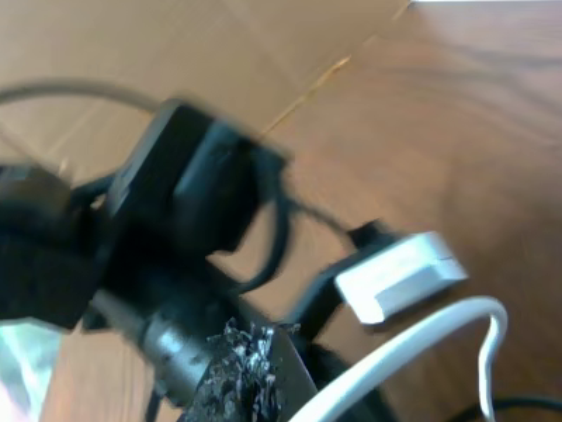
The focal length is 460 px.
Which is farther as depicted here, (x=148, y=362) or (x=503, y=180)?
(x=503, y=180)

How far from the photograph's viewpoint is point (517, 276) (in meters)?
0.297

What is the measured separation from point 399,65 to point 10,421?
0.980 m

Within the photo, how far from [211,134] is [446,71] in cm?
39.8

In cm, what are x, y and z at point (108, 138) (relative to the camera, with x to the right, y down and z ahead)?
(-27.3, -11.5, 70.3)

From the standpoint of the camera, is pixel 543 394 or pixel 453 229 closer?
pixel 543 394

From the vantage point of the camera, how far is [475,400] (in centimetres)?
26.3

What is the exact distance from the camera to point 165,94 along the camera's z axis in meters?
0.696

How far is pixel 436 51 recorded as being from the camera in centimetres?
56.3

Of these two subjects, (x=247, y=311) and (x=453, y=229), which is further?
(x=453, y=229)

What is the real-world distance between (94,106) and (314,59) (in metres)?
0.351

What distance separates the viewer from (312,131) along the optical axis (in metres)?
0.642

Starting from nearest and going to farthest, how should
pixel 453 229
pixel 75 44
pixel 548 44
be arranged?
pixel 453 229
pixel 548 44
pixel 75 44

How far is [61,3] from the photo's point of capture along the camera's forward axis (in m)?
0.612

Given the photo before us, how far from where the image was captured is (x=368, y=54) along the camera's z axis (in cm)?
69.6

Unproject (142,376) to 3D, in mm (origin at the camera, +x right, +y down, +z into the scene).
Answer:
(-156, 185, 503)

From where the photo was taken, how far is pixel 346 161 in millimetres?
528

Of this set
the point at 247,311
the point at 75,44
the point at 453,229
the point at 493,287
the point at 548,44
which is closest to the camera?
the point at 247,311

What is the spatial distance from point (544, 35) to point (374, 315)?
39.4cm

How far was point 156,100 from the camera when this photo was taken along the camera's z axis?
69.7cm

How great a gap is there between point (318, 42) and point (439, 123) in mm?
325

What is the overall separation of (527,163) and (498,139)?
0.044 m

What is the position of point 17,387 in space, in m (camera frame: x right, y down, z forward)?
(-0.519, 0.348, 0.860)
